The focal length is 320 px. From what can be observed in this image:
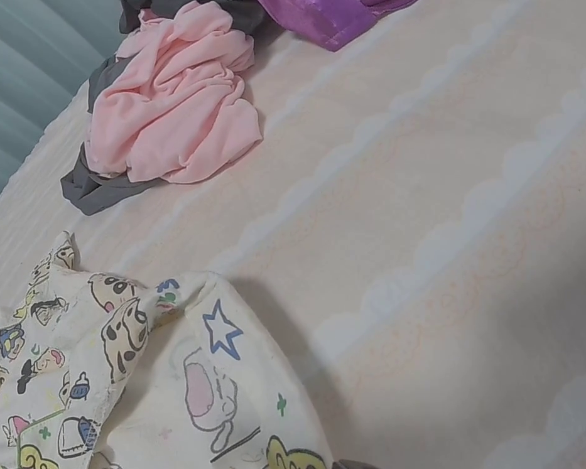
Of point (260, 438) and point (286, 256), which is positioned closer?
point (260, 438)

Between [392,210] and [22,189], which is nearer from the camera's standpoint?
[392,210]

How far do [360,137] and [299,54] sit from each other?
0.14 meters

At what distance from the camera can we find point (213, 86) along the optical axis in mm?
246

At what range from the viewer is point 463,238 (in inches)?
5.45

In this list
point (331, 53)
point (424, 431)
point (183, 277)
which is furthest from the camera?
point (331, 53)

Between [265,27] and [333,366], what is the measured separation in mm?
377

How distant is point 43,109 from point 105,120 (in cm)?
128.3

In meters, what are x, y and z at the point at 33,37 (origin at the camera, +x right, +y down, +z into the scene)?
(-0.893, -0.841, 0.929)

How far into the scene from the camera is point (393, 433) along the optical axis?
106 millimetres

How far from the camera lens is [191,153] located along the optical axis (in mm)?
228

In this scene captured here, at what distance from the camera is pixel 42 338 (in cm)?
20.5

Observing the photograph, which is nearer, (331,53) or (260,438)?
(260,438)

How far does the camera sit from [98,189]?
11.56 inches

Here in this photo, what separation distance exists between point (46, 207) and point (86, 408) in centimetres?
42.8

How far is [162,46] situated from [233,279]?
201 mm

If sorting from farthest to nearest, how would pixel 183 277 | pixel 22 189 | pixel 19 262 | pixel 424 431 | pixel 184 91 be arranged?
pixel 22 189 > pixel 19 262 > pixel 184 91 > pixel 183 277 > pixel 424 431

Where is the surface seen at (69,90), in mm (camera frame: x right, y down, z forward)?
(-847, -651, 1105)

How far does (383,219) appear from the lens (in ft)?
0.52

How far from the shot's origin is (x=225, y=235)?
19.9 centimetres

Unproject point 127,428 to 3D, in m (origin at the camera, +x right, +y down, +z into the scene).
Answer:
(-0.088, 0.108, 0.143)

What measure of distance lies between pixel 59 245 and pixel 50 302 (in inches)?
3.08

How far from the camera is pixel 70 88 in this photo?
3.631 feet
